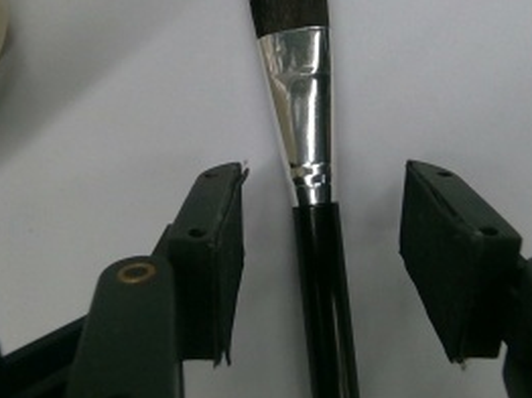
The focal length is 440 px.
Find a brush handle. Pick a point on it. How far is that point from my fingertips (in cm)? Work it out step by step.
Where the fingertips would meet: at (316, 202), depth: about 11.4 cm
Brush handle: at (317, 246), depth: about 11.0 cm
Forward = object depth - fingertip depth = 11.0 - 11.4 = -0.4 cm
Right of the fingertips: about 0.0 cm
Down from the fingertips: about 1.1 cm
Straight-line distance = sqrt(forward^2 + right^2 + down^2) = sqrt((-0.4)^2 + 0.0^2 + 1.1^2) = 1.2 cm
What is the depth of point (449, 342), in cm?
7.8
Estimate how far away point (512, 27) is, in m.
0.119
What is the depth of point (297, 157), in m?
0.114
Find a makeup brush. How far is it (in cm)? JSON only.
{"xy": [289, 3], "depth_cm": 11.5}
